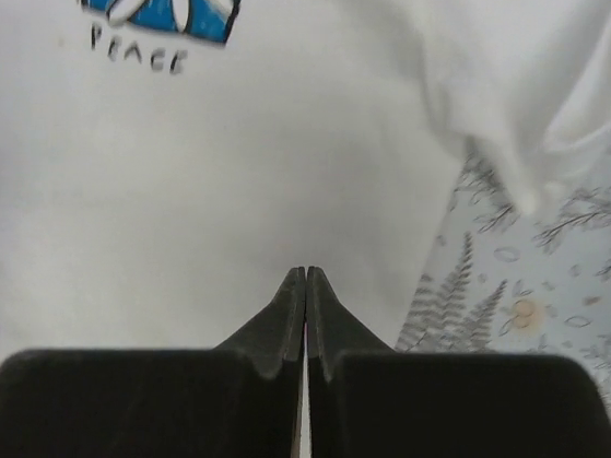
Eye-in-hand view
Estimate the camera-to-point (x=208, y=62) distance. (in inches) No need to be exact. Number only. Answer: 8
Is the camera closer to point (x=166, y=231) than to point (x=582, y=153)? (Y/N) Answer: N
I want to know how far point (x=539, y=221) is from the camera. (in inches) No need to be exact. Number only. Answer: 7
